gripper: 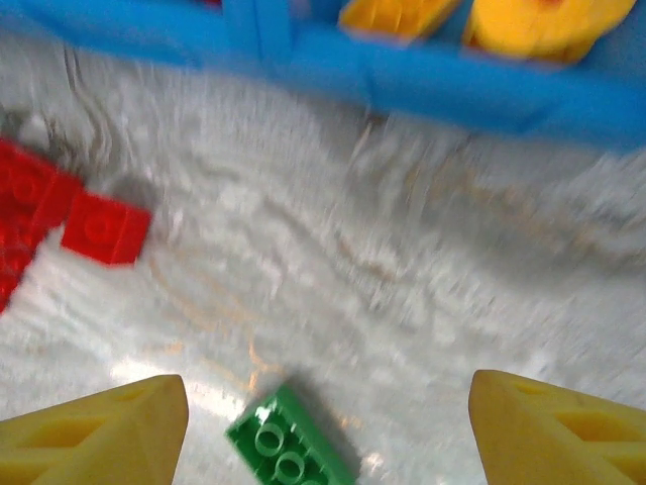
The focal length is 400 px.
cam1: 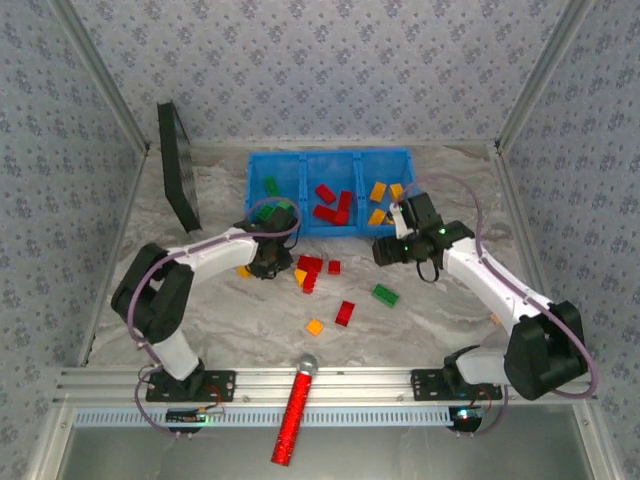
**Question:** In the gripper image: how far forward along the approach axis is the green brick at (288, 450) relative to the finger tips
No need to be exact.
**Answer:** That'd be 56 mm.

